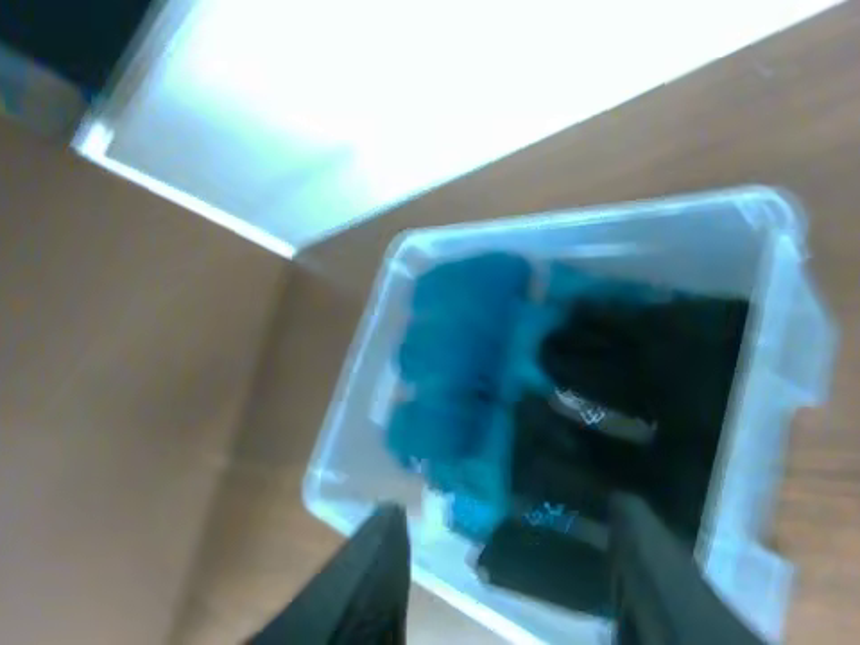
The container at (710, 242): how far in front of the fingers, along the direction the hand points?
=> About 28.4 centimetres
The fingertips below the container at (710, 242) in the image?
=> Yes
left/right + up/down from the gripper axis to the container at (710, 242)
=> 13.9 centimetres right and 3.7 centimetres down
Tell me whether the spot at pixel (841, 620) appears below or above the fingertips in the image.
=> Below
